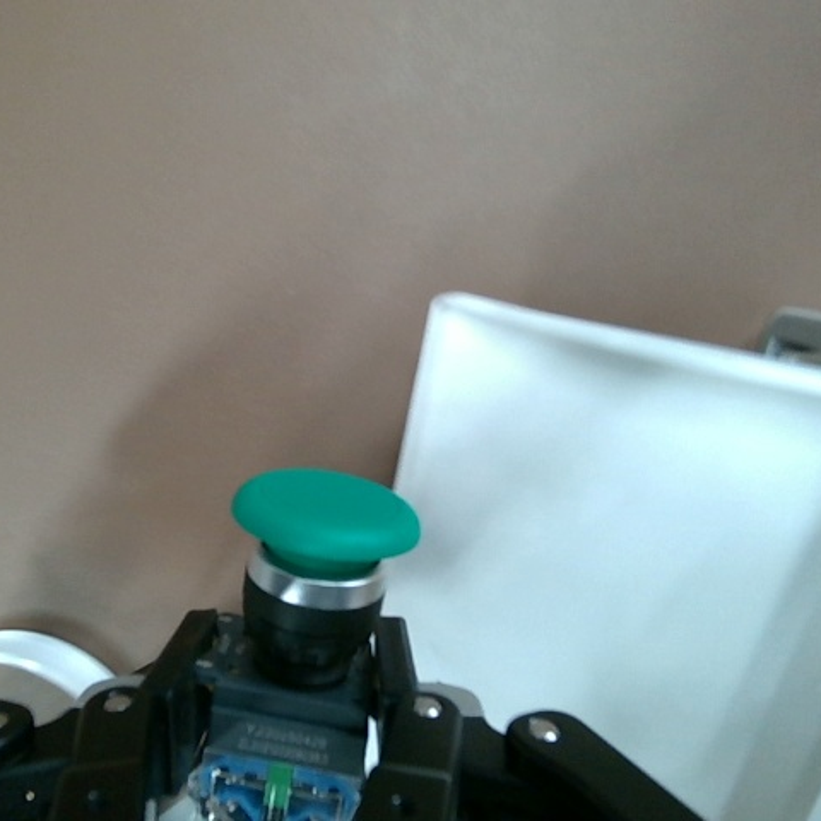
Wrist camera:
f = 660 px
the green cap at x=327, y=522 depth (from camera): 132 millimetres
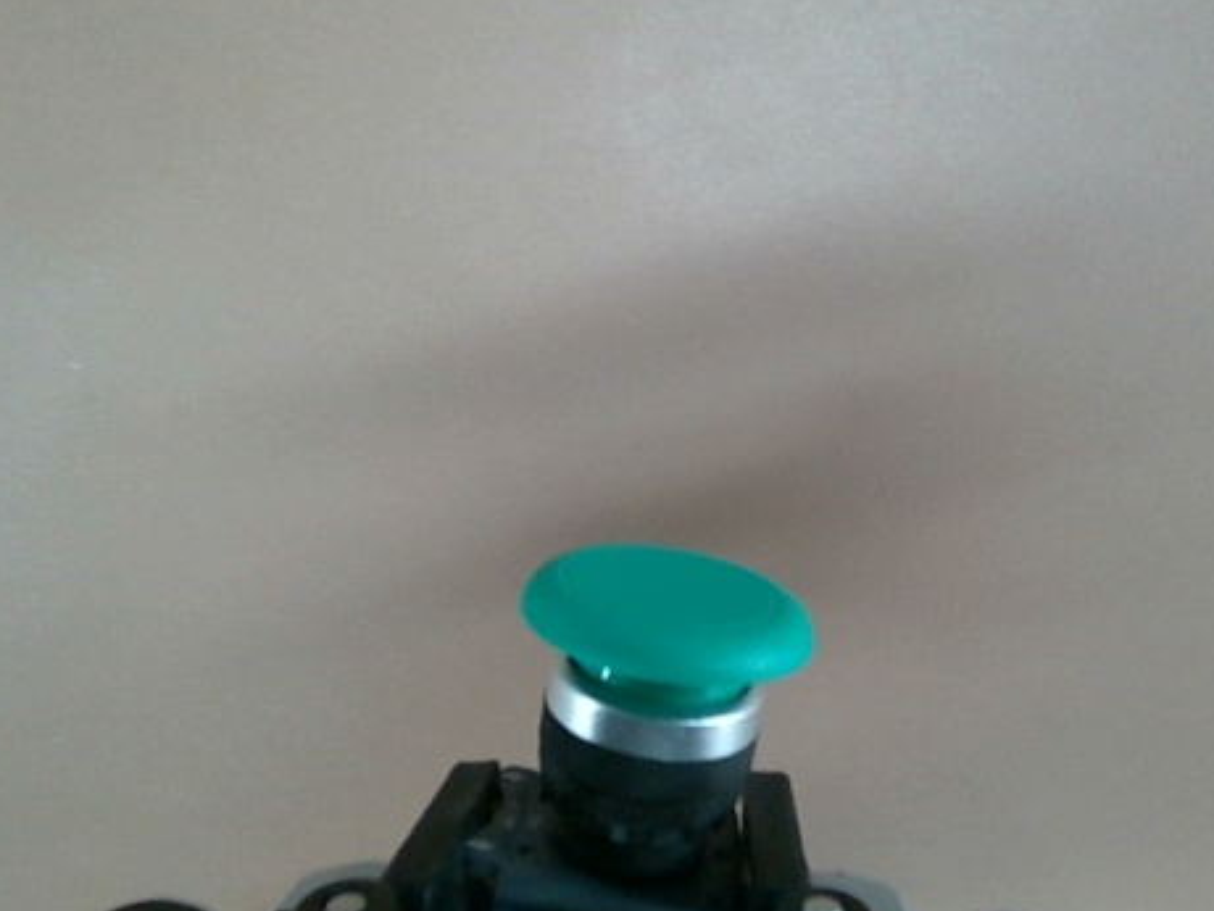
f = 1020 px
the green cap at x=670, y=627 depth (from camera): 132 millimetres
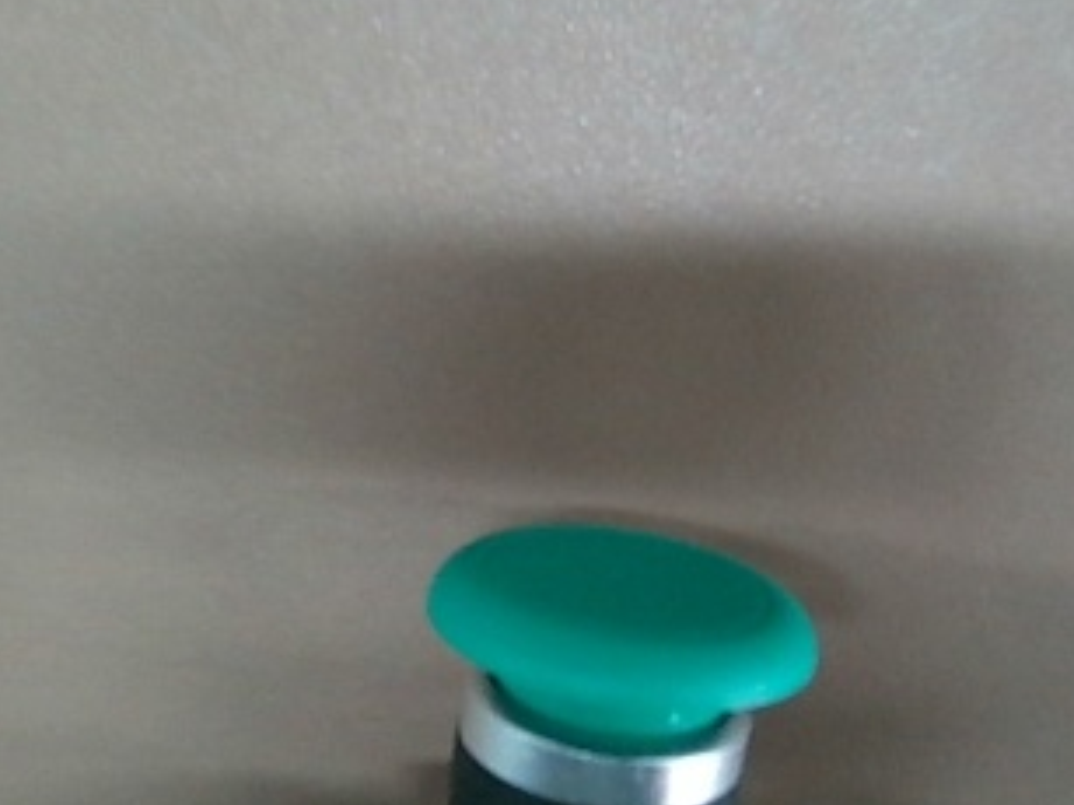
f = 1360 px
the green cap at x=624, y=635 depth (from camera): 133 millimetres
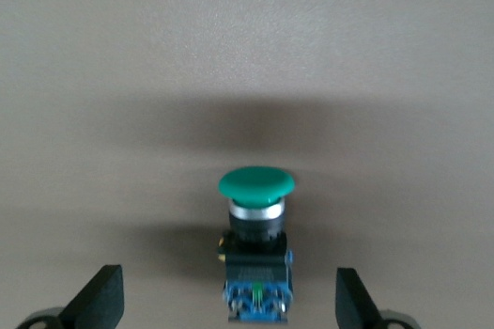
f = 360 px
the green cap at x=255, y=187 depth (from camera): 178 millimetres
